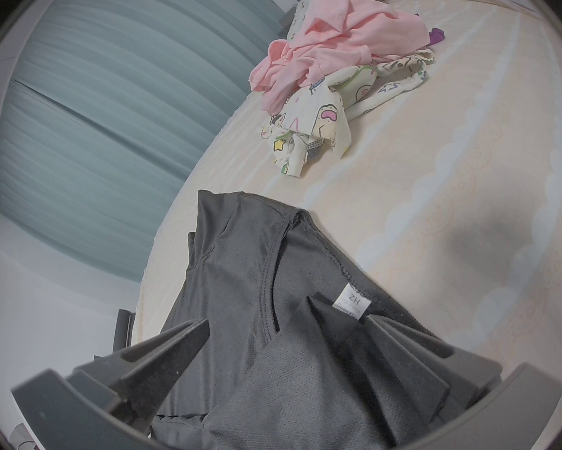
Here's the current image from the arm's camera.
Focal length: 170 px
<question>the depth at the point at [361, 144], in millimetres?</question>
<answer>149mm</answer>
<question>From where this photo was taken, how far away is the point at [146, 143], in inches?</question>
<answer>43.7in</answer>
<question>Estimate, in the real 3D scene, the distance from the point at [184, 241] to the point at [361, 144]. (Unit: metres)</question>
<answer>0.455m</answer>
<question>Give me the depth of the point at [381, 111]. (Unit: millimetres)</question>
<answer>147mm</answer>
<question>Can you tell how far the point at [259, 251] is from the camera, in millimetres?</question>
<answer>170mm</answer>
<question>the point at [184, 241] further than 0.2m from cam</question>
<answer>yes</answer>
